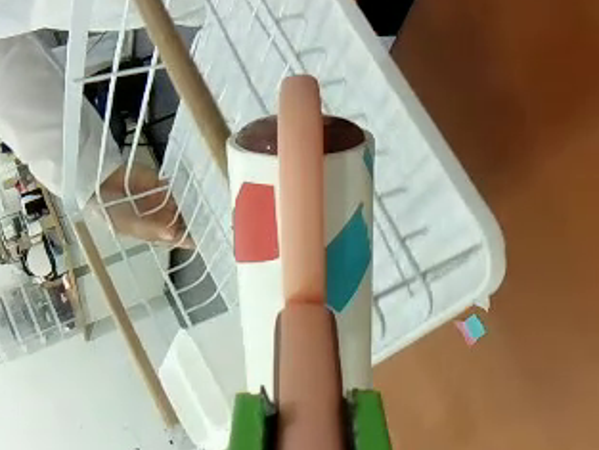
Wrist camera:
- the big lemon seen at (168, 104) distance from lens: not in view
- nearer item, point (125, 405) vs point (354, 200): point (354, 200)
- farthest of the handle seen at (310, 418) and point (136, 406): point (136, 406)
